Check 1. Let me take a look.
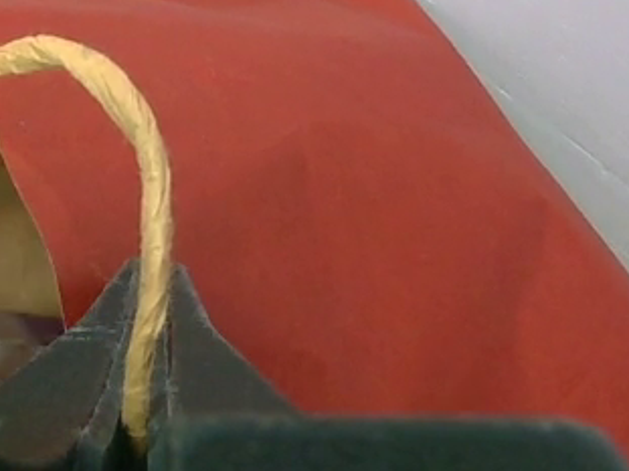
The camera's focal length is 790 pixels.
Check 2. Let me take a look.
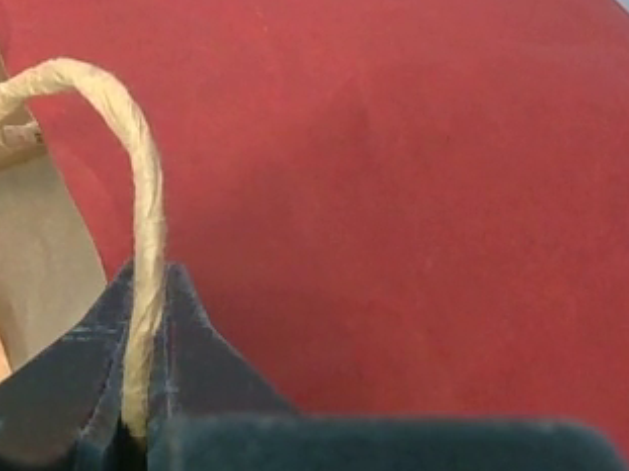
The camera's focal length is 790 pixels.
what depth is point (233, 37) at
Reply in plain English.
The range from the camera to point (233, 37) is 238 millimeters.
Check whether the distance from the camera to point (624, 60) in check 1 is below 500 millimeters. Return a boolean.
True
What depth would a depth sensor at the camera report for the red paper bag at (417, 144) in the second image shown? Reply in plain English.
The red paper bag at (417, 144) in the second image shown sits 241 millimeters from the camera.
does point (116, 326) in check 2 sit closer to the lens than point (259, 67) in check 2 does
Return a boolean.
True
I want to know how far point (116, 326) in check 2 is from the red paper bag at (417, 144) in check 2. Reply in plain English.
Between point (116, 326) in check 2 and the red paper bag at (417, 144) in check 2, the distance is 152 millimeters.
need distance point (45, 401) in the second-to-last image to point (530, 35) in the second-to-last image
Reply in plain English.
Between point (45, 401) in the second-to-last image and point (530, 35) in the second-to-last image, the distance is 319 millimeters.
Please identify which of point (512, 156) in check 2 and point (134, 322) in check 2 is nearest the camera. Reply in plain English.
Point (512, 156) in check 2 and point (134, 322) in check 2 differ in depth, and the closer of them is point (134, 322) in check 2.
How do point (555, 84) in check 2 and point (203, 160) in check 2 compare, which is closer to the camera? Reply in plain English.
Checking point (555, 84) in check 2 against point (203, 160) in check 2, the one with less depth is point (203, 160) in check 2.
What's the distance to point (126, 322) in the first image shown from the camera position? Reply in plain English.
Looking through the camera, point (126, 322) in the first image shown is about 109 millimeters away.
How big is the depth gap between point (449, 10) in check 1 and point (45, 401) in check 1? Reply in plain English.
Depth-wise, point (449, 10) in check 1 exceeds point (45, 401) in check 1 by 296 millimeters.
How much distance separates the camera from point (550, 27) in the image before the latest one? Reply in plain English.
Relative to the camera, point (550, 27) in the image before the latest one sits at a depth of 347 millimeters.
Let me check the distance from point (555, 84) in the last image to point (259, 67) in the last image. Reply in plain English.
The 3D distance between point (555, 84) in the last image and point (259, 67) in the last image comes to 98 millimeters.
